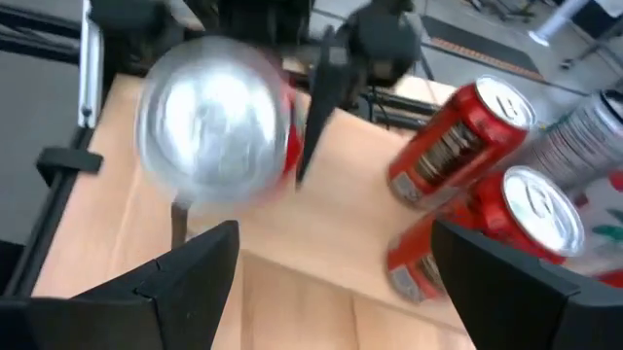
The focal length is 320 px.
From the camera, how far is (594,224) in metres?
0.204

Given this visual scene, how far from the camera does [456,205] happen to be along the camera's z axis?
0.206 m

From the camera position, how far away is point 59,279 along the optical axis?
30.3 centimetres

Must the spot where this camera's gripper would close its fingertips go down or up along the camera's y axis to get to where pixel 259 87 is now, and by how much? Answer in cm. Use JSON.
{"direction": "up", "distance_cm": 5.5}

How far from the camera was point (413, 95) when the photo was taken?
69.5cm

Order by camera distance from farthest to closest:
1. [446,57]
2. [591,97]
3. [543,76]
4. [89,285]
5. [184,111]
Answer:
[543,76]
[446,57]
[89,285]
[591,97]
[184,111]

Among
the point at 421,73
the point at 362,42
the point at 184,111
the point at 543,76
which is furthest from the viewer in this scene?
the point at 543,76

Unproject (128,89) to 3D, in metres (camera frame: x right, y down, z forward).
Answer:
(-0.263, -0.126, 0.454)

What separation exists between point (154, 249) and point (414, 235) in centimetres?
27.7

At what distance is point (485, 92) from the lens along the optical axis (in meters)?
0.238

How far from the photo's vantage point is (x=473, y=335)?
0.085 meters

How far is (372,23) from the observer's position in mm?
176

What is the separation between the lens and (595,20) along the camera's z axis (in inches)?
138.01

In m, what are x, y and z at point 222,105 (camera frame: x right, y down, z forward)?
(-0.036, -0.029, 0.130)

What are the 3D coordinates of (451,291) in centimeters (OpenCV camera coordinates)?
(4.3, 3.5, 9.4)

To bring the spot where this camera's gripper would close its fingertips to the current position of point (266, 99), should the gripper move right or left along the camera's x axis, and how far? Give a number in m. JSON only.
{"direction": "left", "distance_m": 0.029}

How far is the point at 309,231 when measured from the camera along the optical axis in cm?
26.2

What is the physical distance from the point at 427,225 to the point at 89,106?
1.385ft

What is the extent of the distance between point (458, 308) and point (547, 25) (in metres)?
4.821

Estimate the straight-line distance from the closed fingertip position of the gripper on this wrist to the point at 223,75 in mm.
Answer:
78

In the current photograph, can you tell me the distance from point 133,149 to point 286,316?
0.938 feet

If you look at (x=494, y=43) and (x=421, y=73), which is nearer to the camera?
(x=421, y=73)

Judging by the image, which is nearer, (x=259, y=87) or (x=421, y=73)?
(x=259, y=87)

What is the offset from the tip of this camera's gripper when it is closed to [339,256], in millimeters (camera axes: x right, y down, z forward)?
(14, 47, 150)

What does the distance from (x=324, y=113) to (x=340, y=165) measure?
5.16 inches

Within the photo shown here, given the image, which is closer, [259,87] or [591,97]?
[259,87]

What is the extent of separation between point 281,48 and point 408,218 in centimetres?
19.9
